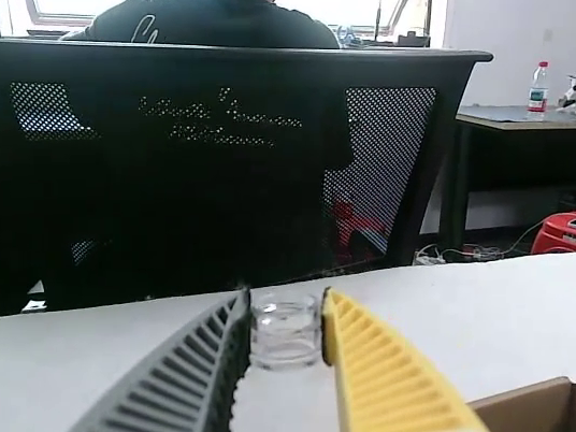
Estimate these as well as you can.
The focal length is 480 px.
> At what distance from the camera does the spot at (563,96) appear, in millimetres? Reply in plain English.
The camera sees the spot at (563,96) at a depth of 2109 millimeters.
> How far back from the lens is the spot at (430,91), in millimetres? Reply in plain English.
The range from the camera to the spot at (430,91) is 455 millimeters.
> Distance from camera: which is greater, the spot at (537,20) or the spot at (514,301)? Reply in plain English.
Of the spot at (537,20) and the spot at (514,301), the one sitting further away is the spot at (537,20).
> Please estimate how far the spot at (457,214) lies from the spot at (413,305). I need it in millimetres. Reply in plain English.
The distance separating the spot at (457,214) and the spot at (413,305) is roughly 1744 millimeters.
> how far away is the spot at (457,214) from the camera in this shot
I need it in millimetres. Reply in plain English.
The distance between the lens and the spot at (457,214) is 1985 millimeters.
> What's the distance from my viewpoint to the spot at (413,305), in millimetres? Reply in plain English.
The estimated depth of the spot at (413,305) from the camera is 352 millimeters.
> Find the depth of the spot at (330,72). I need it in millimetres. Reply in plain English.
The estimated depth of the spot at (330,72) from the camera is 390 millimeters.
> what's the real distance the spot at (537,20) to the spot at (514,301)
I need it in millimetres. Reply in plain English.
distance from the spot at (537,20) to the spot at (514,301) is roughly 2052 millimeters
